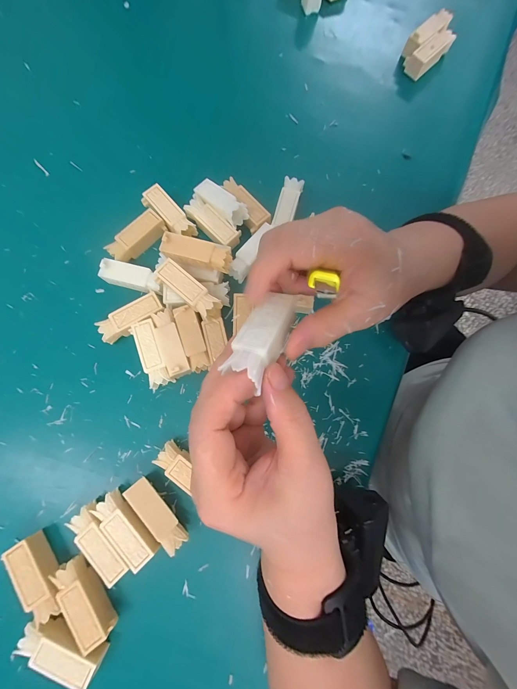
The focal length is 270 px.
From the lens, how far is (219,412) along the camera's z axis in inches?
4.82

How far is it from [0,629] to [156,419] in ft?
0.647

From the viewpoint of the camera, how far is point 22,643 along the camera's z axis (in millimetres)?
197

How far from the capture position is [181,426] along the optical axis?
0.817ft

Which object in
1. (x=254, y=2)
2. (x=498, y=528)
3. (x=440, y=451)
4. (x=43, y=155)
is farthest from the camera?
(x=254, y=2)

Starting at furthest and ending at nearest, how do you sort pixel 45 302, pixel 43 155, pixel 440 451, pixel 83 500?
1. pixel 43 155
2. pixel 45 302
3. pixel 83 500
4. pixel 440 451

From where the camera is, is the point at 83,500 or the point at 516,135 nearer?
the point at 83,500

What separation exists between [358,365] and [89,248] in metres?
0.300

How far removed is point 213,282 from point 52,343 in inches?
6.60

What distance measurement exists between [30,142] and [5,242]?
0.398ft

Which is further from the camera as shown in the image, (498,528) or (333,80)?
(333,80)

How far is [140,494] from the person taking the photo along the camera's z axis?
21.6 cm

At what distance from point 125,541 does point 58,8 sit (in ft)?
2.019

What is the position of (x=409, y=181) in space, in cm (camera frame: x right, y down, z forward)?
(17.2, -18.6, 30.6)

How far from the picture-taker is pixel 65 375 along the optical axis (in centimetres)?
25.6

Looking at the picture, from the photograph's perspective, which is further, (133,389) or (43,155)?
(43,155)

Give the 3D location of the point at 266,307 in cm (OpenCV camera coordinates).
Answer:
(0.5, -2.1, 15.4)

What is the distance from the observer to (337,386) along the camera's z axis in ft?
0.846

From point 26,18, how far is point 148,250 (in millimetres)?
360

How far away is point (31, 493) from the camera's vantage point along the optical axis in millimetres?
236

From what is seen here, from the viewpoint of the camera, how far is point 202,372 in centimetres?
26.0

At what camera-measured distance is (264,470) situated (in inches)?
5.20

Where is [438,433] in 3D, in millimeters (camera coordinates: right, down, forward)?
(150, 74, 223)
